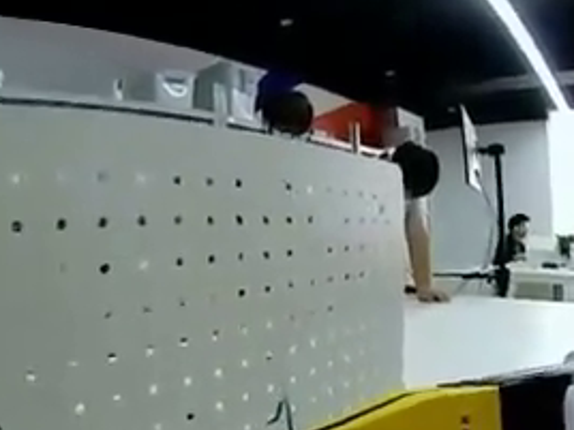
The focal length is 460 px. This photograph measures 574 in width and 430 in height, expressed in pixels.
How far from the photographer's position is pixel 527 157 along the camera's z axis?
4.93 metres

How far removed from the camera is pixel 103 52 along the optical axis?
2728 mm

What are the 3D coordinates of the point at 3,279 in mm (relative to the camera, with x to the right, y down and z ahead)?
(-143, 27, 194)

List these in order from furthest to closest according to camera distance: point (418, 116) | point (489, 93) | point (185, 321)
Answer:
point (418, 116) → point (489, 93) → point (185, 321)

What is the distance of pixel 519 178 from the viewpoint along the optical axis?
4.97 metres

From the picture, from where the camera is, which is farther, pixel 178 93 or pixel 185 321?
pixel 178 93

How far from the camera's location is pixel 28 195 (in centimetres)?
20.8

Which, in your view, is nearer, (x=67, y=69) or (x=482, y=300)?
(x=482, y=300)

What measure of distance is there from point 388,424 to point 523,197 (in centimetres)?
558.3

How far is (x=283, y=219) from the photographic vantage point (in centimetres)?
35.2

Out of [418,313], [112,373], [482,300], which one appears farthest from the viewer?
[482,300]

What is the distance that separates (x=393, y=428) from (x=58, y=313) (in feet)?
0.62

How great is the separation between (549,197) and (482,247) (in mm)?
1067

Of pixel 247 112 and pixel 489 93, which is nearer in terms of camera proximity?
pixel 247 112

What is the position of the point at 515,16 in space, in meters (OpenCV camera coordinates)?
(1.565, -1.465, 2.676)

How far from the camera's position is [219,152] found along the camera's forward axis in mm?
307

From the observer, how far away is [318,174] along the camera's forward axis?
1.266 feet

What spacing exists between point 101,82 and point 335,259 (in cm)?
278.5

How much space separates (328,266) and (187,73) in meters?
2.55

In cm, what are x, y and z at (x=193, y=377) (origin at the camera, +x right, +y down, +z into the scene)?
(-6.2, 10.5, 27.9)

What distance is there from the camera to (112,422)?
231 millimetres

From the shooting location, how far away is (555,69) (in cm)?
395.9

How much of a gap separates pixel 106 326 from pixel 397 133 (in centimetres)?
491.0
